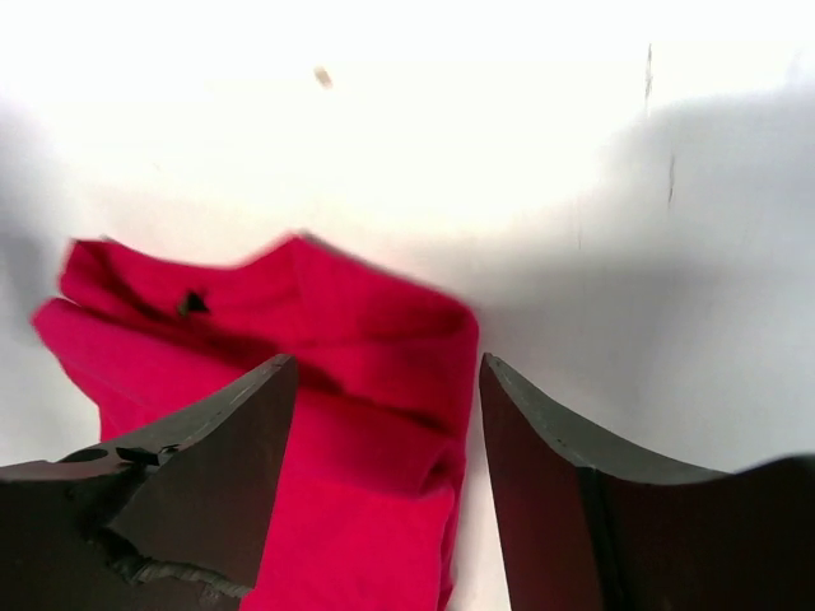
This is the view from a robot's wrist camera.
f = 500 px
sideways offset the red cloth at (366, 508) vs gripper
1.2 centimetres to the left

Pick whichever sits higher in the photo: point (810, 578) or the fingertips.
the fingertips

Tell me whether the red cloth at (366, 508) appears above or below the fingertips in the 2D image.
below

